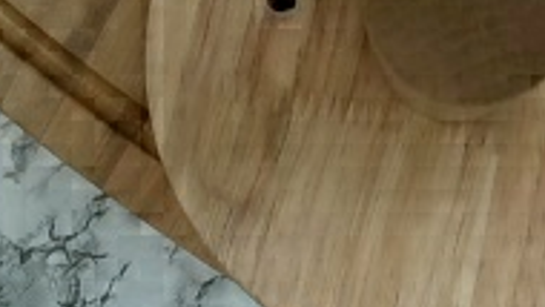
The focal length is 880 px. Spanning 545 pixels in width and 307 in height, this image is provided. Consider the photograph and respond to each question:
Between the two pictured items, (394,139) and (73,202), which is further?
(73,202)

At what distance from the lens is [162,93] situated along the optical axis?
203 millimetres

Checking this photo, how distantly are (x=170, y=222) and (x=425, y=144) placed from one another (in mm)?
75

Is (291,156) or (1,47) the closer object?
(291,156)

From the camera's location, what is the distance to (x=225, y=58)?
199 mm

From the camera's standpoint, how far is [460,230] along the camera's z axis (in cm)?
19.0

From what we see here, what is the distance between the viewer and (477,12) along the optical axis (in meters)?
0.127

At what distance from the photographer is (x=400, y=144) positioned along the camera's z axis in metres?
0.191

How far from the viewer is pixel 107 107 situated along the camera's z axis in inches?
9.18

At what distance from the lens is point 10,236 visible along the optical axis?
0.258 metres

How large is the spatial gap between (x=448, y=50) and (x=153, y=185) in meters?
0.120

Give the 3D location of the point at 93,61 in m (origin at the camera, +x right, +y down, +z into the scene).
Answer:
(-0.048, -0.024, 0.234)

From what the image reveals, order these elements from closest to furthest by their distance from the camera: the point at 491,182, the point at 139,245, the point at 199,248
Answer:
the point at 491,182
the point at 199,248
the point at 139,245

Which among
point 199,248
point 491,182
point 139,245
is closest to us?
point 491,182

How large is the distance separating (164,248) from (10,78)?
63 millimetres

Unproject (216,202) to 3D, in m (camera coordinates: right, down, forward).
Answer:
(-0.013, 0.011, 0.201)

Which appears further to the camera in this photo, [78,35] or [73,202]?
[73,202]

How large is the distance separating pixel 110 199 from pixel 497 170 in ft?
0.376

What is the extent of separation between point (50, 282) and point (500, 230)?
13.3 cm

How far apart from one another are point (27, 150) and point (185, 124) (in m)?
0.075

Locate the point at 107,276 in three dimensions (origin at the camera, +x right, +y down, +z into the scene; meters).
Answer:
(-0.047, 0.035, 0.253)

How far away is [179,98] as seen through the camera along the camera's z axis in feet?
0.663

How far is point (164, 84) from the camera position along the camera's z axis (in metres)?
0.203
